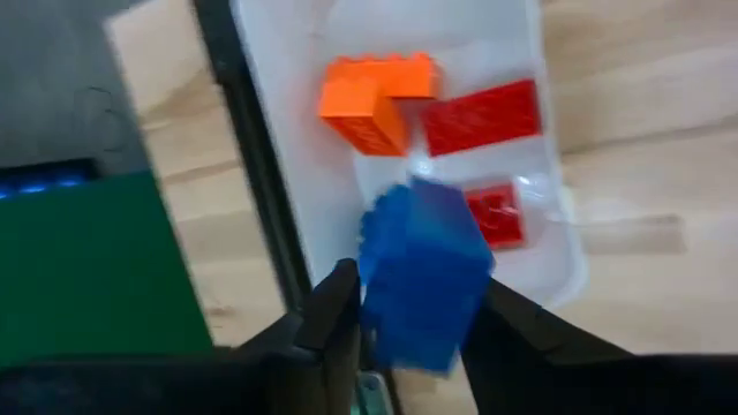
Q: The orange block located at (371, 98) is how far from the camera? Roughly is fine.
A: Approximately 8 inches.
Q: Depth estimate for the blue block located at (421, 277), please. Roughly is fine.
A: Approximately 3 inches.
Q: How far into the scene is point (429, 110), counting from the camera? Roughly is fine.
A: Approximately 9 inches.
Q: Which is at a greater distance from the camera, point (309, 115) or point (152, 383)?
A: Point (309, 115).
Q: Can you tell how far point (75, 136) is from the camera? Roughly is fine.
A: Approximately 63 inches.
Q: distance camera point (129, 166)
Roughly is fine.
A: Approximately 60 inches.
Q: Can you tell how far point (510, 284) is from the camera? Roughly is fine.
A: Approximately 10 inches.
